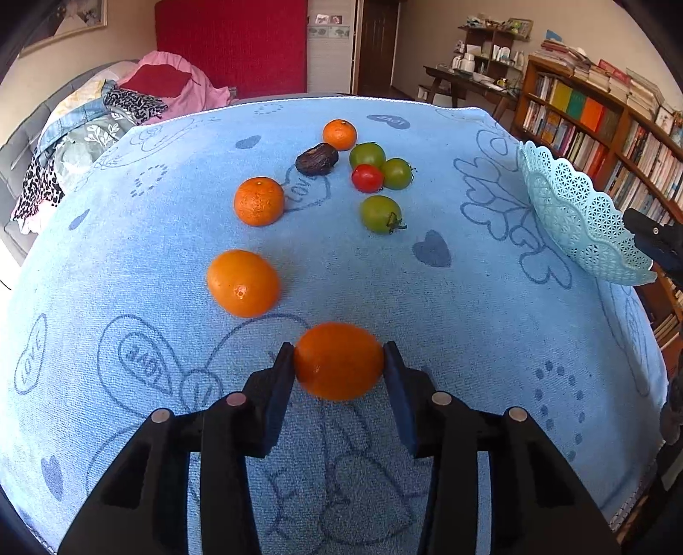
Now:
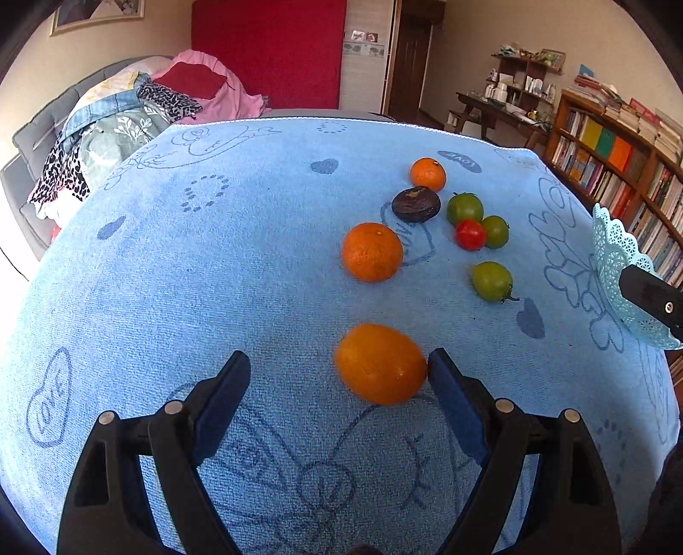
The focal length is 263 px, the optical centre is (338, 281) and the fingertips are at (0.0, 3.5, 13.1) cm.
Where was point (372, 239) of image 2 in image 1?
[250, 189]
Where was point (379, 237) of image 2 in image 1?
[258, 186]
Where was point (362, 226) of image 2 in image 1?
[247, 180]
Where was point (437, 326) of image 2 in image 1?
[316, 256]
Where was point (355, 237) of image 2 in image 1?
[240, 189]
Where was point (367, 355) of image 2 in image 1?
[223, 274]
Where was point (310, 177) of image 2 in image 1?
[233, 153]
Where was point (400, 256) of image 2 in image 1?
[281, 201]
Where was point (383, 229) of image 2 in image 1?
[263, 180]
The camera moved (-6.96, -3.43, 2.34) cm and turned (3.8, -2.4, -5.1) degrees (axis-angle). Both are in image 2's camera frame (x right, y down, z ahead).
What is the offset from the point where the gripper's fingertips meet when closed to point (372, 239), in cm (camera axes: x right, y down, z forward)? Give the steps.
In image 1: (250, 189)
Lens distortion: small
Corrected for the turn = (250, 189) rotated by (-3.8, 2.4, 5.1) degrees = (271, 202)
Shift in x = 271 - 372 = -101 px
Pixels from centre = 271 - 338 = -67 px
Depth = (focal length * move right - pixels from centre * move ahead) / shift = (263 * (-6.96) - (-67) * 2.34) / (-101) = (-1830.48 - (-156.78)) / (-101) = -1673.7 / (-101) = 16.6 cm
Right of the camera = (x - centre x) * depth / focal length = (372 - 338) * 16.6 / 263 = 2.1 cm
Down from the camera = (y - centre y) * depth / focal length = (239 - 281) * 16.6 / 263 = -2.7 cm
From the fingertips = (right, down, depth) - fingertips = (2.1, -2.7, 16.6) - (0.0, 3.5, 13.1) = (2.1, -6.2, 3.5) cm
Would the fingertips close on that exact spot? no
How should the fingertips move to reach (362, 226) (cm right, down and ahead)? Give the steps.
In image 1: (247, 180)
Lens distortion: too large to triangulate
Depth ≈ 16.5 cm
Right of the camera = (x - centre x) * depth / focal length = (362 - 338) * 16.5 / 263 = 1.5 cm
Down from the camera = (y - centre y) * depth / focal length = (226 - 281) * 16.5 / 263 = -3.5 cm
From the fingertips = (right, down, depth) - fingertips = (1.5, -3.5, 16.5) - (0.0, 3.5, 13.1) = (1.5, -7.0, 3.4) cm
Would the fingertips close on that exact spot? no
